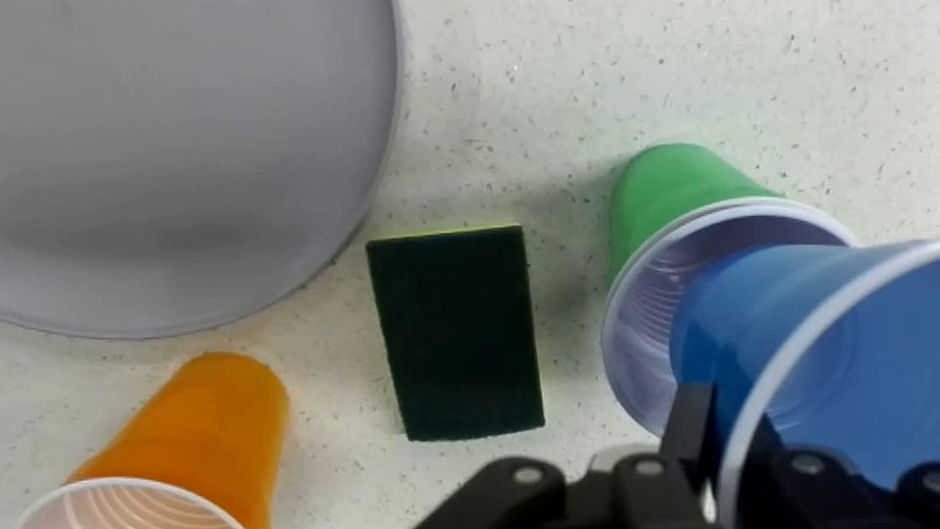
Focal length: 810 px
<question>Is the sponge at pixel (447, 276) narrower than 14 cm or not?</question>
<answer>Yes.</answer>
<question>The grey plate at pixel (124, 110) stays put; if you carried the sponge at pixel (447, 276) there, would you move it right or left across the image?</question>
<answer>Left.</answer>
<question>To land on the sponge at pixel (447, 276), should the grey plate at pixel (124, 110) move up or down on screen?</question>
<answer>Down.</answer>
